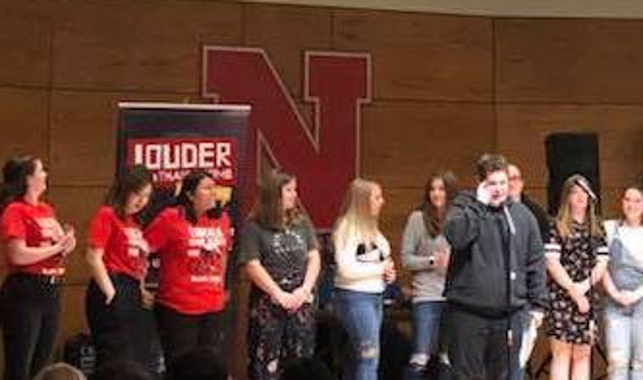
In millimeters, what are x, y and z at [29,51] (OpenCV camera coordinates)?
(-2111, -1005, 9210)

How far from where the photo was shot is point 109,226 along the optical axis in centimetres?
636

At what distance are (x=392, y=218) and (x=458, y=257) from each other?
368 centimetres

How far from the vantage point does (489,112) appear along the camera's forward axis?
10.4 m

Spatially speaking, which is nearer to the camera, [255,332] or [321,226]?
[255,332]

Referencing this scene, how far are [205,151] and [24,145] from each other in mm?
1724

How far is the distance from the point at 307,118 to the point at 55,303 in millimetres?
4331

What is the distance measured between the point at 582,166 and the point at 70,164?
3866mm

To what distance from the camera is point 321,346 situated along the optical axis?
289 inches

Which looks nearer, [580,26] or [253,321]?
[253,321]

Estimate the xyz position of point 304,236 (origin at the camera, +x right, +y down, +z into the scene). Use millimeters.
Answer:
(-93, 251, 6768)

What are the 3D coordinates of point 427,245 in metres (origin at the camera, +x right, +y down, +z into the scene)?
(0.61, 0.32, 7.15)

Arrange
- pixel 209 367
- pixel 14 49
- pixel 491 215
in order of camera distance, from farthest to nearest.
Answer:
pixel 14 49, pixel 491 215, pixel 209 367

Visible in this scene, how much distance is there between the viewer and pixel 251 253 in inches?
261

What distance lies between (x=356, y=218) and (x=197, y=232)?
0.92 metres

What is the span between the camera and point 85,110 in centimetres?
936

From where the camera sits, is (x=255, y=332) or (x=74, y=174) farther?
(x=74, y=174)

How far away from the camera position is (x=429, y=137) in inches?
401

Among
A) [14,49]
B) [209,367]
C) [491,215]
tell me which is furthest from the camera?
[14,49]

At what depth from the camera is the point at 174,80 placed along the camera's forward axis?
9603mm

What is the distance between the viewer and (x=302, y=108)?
9.88 metres

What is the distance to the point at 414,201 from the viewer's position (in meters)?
10.1

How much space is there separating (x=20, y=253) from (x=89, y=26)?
13.4ft
